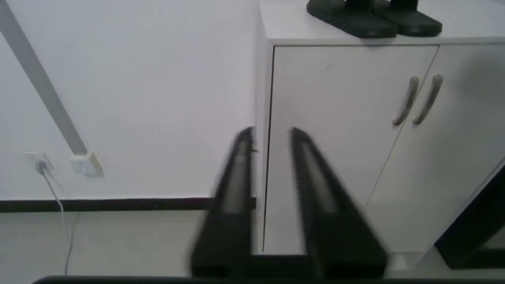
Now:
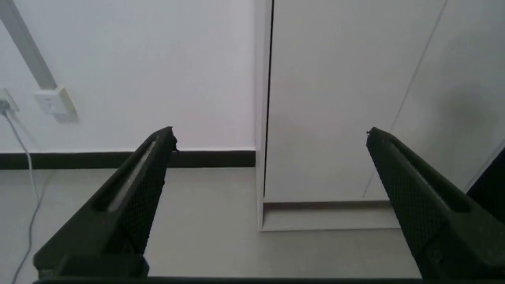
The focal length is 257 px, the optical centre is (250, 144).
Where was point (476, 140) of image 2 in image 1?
[426, 217]
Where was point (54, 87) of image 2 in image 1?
[85, 152]
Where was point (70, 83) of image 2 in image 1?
[98, 150]
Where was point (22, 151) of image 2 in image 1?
[53, 198]
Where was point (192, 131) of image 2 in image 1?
[200, 183]
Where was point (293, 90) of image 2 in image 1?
[284, 193]
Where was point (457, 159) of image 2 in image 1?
[413, 228]
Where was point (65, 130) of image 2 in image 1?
[92, 183]
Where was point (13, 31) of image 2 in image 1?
[56, 117]
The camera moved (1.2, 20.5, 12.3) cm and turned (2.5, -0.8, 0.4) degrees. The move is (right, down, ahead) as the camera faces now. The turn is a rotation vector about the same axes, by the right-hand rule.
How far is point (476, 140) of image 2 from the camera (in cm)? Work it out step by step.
In image 1: (426, 217)
Lens distortion: small
With the camera's turn undone = (426, 217) rotated by (-2.5, 0.8, -0.4) degrees = (434, 229)
Disparity in y = 229 - 140 = 89 px
Pixels from centre = 229 - 144 = 85 px
Depth = (focal length * move down - pixels from centre * move ahead) / disparity = (257 * 20.5 - 85 * 12.3) / 89 = (5268.5 - 1045.5) / 89 = 4223 / 89 = 47.4 cm
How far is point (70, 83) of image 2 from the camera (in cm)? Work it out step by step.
In image 1: (98, 150)
Lens distortion: small
With the camera's turn undone = (98, 150) rotated by (-2.5, 0.8, -0.4) degrees = (103, 162)
Disparity in y = 162 - 83 = 79 px
Pixels from centre = 162 - 144 = 18 px
Depth = (focal length * move down - pixels from centre * move ahead) / disparity = (257 * 20.5 - 18 * 12.3) / 79 = (5268.5 - 221.4) / 79 = 5047.1 / 79 = 63.9 cm
